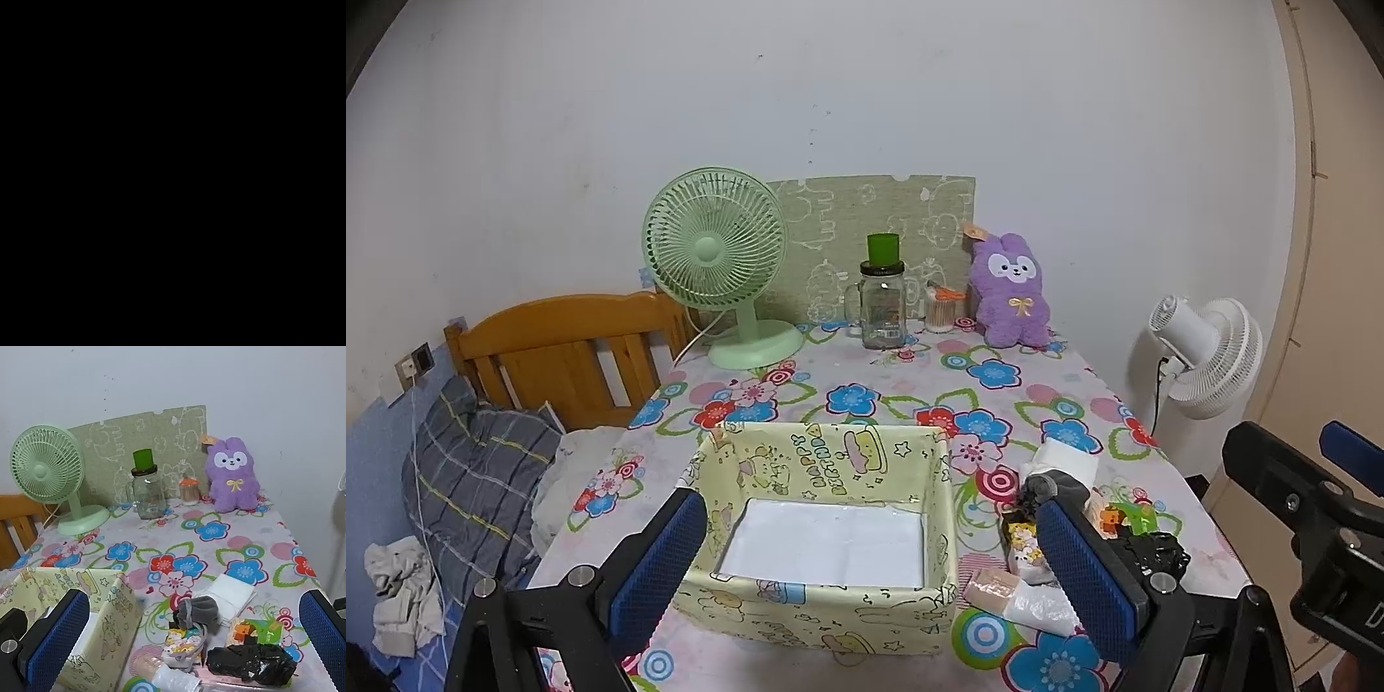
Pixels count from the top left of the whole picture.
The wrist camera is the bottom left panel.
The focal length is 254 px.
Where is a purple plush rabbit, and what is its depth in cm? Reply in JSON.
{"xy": [233, 475], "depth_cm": 66.2}
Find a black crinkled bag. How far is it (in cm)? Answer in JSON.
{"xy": [251, 661], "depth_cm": 24.4}
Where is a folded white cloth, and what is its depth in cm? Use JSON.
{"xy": [235, 594], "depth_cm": 37.5}
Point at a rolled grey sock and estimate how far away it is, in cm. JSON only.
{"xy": [198, 611], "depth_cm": 30.7}
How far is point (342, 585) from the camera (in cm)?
103.3
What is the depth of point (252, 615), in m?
0.358
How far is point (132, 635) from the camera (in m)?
0.335
